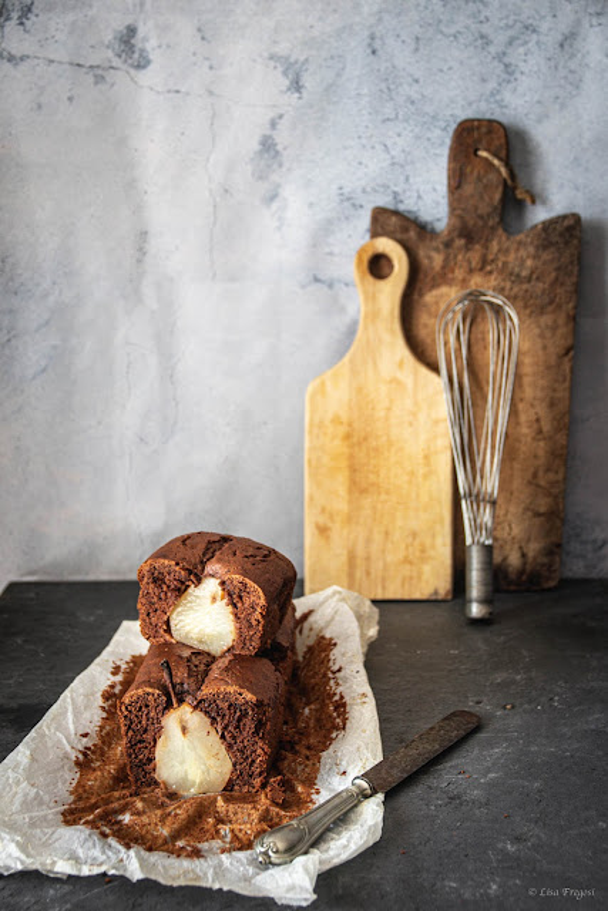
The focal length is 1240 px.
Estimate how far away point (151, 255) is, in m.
1.20
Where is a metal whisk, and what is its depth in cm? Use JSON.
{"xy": [477, 420], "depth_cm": 120.2}
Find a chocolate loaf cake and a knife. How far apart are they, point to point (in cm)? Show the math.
Chocolate loaf cake: pixel (207, 716), depth ≈ 77.9 cm
Knife: pixel (362, 789), depth ≈ 76.3 cm
Offset in the image plane ≈ 10.5 cm
Depth offset = 77.9 - 76.3 = 1.6 cm
Straight-line distance = √(offset in the image plane² + depth offset²) = √(10.5² + 1.6²) = 10.6 cm
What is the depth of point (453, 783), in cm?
79.2
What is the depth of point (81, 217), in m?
1.19
